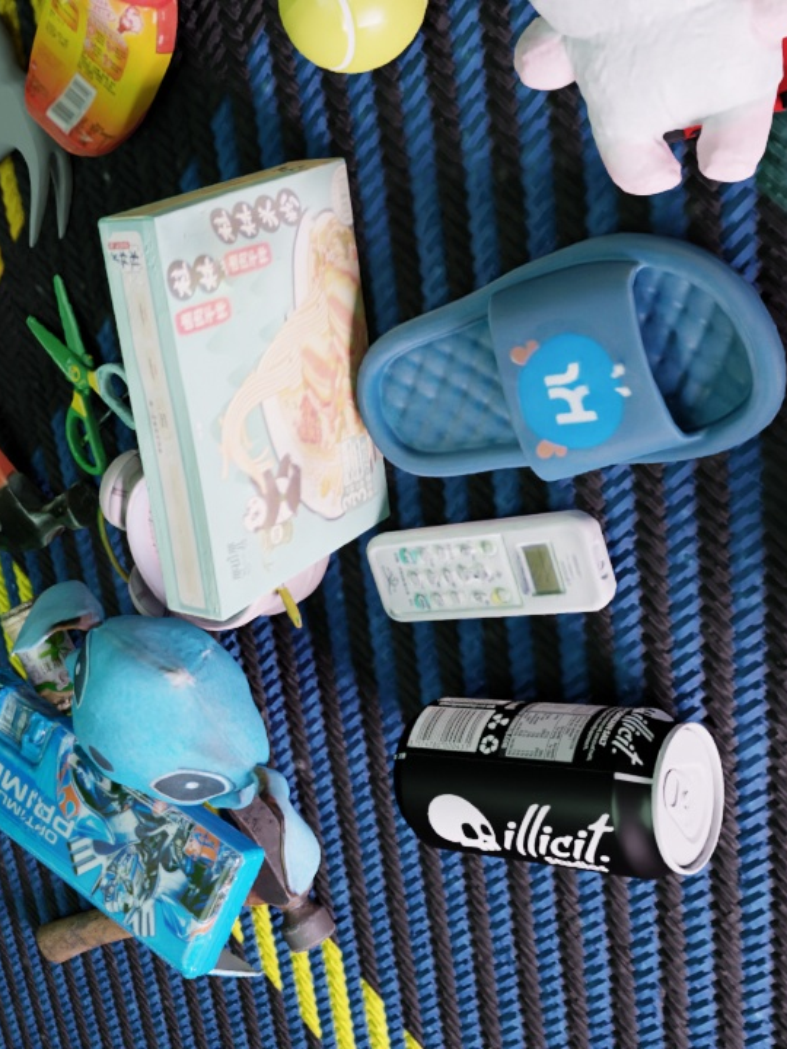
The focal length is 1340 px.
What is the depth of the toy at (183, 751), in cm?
79.3
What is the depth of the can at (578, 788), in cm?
66.9
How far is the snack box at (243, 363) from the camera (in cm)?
65.7
